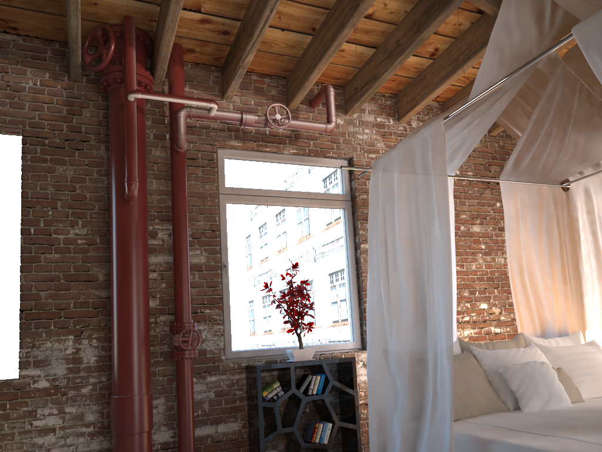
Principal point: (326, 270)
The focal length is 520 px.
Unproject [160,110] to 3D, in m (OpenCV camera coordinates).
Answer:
(-1.35, -1.30, 4.19)

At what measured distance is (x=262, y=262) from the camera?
4.46 m

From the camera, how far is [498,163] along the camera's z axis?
566 cm

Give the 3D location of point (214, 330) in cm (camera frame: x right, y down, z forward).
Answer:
(-89, 47, 412)

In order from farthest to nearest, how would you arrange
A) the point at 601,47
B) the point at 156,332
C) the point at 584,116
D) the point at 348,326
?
the point at 348,326 → the point at 156,332 → the point at 584,116 → the point at 601,47

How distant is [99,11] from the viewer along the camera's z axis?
12.0ft

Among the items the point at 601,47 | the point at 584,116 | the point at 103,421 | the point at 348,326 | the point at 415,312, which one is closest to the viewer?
the point at 601,47

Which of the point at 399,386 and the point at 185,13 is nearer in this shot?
the point at 399,386

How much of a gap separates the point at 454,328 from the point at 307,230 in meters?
1.72

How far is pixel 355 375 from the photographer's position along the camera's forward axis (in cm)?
424

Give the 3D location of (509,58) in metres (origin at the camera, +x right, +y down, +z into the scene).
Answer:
(0.98, -1.14, 2.79)

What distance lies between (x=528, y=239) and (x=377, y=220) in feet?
4.51

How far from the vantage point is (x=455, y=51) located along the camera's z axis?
172 inches

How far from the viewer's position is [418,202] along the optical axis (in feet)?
9.58

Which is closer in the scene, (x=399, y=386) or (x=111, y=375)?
(x=399, y=386)

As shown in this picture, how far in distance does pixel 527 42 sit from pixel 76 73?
3148 millimetres

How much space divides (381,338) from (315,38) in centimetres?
246

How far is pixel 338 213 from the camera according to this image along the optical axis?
15.9 ft

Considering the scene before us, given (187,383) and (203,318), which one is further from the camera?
(203,318)

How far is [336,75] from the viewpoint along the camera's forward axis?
4729mm

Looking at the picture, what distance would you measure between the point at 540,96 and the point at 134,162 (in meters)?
2.81

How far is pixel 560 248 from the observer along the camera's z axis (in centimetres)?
409

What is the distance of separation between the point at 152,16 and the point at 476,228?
3.55 metres
